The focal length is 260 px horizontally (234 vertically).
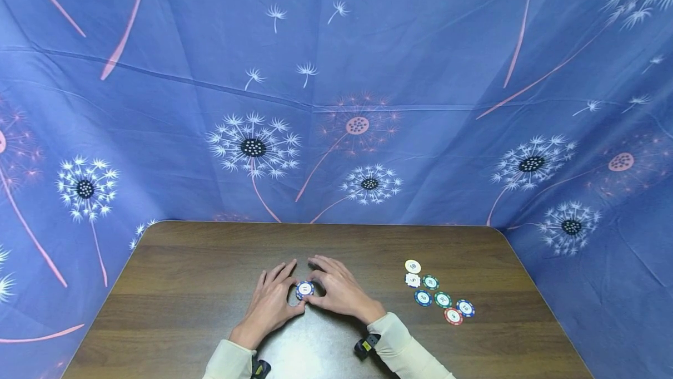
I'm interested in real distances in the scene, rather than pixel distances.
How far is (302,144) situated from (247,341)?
15.87 inches

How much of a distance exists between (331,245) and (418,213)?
26.1 cm

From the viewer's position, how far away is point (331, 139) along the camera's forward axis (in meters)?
0.504

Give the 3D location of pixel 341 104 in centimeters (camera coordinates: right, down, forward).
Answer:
(0.9, -16.2, 44.6)

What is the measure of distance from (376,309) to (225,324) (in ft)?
1.029

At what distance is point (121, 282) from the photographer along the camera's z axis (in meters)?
0.553

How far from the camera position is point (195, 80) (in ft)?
1.320

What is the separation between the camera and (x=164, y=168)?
0.541 metres

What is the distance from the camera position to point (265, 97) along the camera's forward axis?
0.431 meters

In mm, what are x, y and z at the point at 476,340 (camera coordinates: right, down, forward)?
(299, 359, 560)

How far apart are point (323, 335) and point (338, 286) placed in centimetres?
13.0

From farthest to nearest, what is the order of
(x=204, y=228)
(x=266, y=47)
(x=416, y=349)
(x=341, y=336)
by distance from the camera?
(x=204, y=228), (x=341, y=336), (x=416, y=349), (x=266, y=47)

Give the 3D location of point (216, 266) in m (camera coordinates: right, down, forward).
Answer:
(-0.289, 0.206, 0.610)

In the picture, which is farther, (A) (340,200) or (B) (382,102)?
(A) (340,200)

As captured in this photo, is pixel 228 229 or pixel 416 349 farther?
pixel 228 229

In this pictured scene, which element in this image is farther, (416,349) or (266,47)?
(416,349)

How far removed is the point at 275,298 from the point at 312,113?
39.3 centimetres

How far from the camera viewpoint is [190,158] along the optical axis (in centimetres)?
52.0

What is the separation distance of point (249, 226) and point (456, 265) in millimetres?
568

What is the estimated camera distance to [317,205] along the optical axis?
673 mm

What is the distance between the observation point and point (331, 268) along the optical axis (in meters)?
0.548

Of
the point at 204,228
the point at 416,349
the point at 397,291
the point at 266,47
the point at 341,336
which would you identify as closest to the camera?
the point at 266,47

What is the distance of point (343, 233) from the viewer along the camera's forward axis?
727mm
